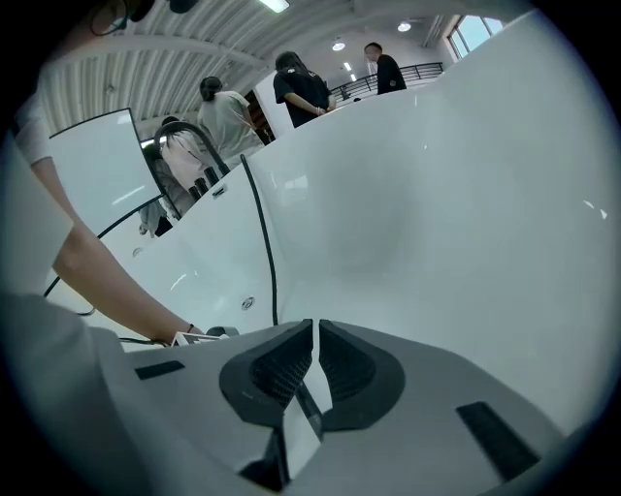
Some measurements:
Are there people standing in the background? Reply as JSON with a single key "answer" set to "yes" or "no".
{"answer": "yes"}

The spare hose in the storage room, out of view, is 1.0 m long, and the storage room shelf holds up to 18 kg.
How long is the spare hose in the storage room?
1.0 m

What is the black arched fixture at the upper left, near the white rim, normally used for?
Dispensing water

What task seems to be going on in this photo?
A gripper is being held low inside a white basin while someone reaches in from the left, apparently to handle something there.

In this picture, how far from the camera is the curved tap at pixel 212,151? Reply in plain English.
Looks like 16.6 inches.

